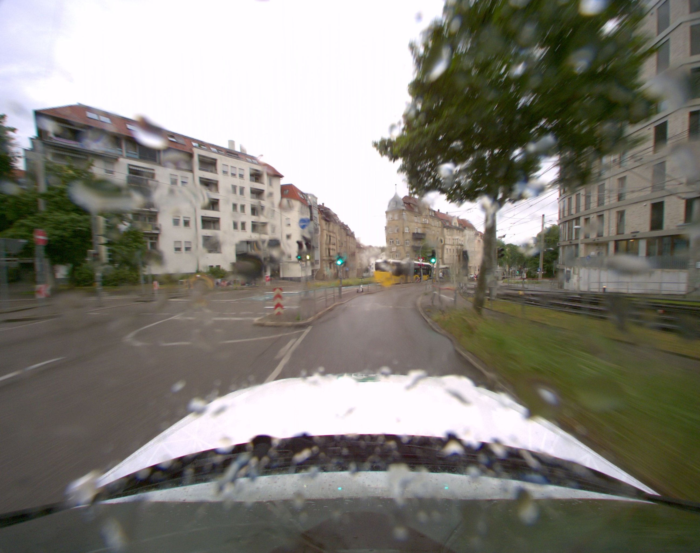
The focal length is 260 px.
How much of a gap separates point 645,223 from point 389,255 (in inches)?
1961

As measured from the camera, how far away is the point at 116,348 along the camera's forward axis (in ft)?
16.8

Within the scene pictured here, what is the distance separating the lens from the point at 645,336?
201 inches

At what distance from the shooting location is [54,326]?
782 cm

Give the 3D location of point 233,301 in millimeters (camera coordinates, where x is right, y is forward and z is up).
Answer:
(-7086, 15240, -1544)

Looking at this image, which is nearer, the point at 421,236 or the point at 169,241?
the point at 169,241

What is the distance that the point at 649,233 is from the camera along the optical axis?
2026 cm

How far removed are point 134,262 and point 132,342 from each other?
22.8 m

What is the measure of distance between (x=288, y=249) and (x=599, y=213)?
42838 mm

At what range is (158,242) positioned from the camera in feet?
113

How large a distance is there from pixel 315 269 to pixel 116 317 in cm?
4741

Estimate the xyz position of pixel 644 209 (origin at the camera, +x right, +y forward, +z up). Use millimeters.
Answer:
(22975, 20757, 5138)

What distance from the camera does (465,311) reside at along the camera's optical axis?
544 centimetres

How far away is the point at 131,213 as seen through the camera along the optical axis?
22.7m

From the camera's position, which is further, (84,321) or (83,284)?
(83,284)

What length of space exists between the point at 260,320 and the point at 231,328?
998mm

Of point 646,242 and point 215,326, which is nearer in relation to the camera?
point 215,326

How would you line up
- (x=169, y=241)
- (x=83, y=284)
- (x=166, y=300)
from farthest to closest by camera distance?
(x=169, y=241)
(x=83, y=284)
(x=166, y=300)

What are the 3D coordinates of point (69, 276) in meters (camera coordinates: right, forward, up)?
(-28.89, 26.53, -0.15)

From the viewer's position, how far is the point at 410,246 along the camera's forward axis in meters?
70.1

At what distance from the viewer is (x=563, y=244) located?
3275cm

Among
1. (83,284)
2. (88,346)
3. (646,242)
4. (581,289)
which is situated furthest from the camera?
(83,284)

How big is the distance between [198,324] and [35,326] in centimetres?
480
